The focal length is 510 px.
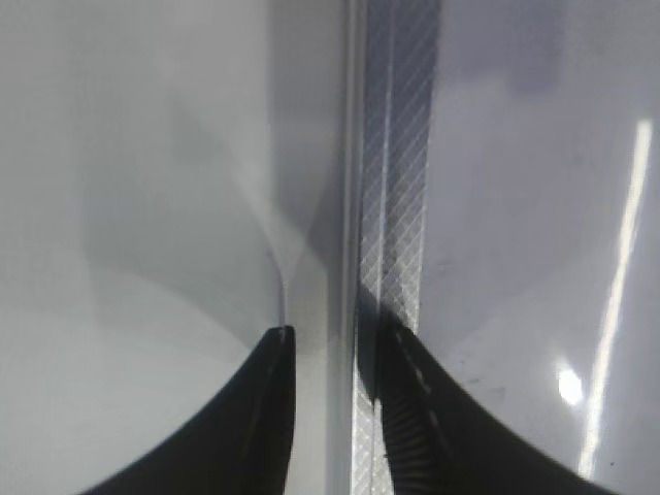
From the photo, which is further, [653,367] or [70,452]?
[653,367]

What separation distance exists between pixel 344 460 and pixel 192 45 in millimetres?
110

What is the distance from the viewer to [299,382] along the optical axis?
0.418 feet

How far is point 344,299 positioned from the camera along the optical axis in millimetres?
123

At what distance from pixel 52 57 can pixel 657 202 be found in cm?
14.0

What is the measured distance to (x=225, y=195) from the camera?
0.359 ft

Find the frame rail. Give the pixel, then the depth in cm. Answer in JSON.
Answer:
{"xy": [387, 206], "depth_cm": 11.6}

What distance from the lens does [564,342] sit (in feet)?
0.45

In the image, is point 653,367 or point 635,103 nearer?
point 635,103

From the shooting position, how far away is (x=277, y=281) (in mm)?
118

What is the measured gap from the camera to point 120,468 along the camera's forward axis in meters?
0.12

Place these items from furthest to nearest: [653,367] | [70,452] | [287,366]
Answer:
[653,367] > [70,452] > [287,366]

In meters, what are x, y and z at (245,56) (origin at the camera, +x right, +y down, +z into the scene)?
(-0.017, -0.035, 0.102)

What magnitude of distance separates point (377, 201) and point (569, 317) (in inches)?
2.46

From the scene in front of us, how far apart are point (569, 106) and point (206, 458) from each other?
103 mm

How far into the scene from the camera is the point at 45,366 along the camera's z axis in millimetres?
112

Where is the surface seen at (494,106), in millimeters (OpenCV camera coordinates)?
(36, -27, 112)

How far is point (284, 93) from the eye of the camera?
0.347ft
